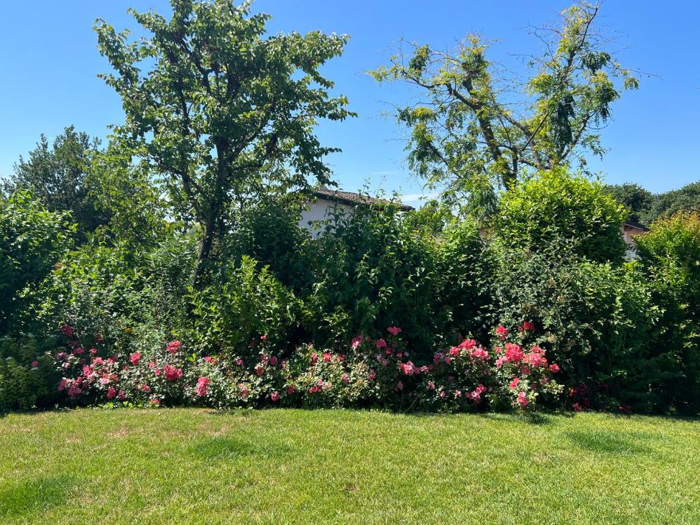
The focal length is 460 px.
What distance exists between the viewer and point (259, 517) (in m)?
2.83

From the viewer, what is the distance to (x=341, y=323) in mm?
5890

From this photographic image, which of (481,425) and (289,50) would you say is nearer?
(481,425)

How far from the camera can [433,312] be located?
21.1ft

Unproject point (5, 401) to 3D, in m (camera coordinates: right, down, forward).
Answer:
(-3.99, 1.61, 5.32)

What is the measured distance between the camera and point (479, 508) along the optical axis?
2.96m

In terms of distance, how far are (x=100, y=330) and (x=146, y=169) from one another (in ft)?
10.6

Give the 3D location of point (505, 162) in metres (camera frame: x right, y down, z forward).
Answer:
(4.30, -2.76, 12.79)

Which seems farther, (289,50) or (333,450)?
(289,50)

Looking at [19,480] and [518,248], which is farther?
[518,248]

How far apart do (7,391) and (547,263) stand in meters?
6.73

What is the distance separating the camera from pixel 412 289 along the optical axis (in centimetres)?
589

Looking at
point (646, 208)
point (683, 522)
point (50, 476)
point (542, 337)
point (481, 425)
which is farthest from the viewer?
point (646, 208)

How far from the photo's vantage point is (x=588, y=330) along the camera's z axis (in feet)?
18.7

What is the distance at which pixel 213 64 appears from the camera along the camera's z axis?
8.35 metres

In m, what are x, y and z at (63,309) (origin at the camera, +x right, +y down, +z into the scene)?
(-4.09, 0.67, 6.58)

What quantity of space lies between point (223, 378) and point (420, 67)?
1102 centimetres

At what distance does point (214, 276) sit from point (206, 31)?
432 centimetres

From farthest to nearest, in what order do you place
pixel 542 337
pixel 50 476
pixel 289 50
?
pixel 289 50 > pixel 542 337 > pixel 50 476

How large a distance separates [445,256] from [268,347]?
2758 millimetres

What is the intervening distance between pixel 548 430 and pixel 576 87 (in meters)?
9.88

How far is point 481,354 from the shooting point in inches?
217

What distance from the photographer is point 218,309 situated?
19.5 ft
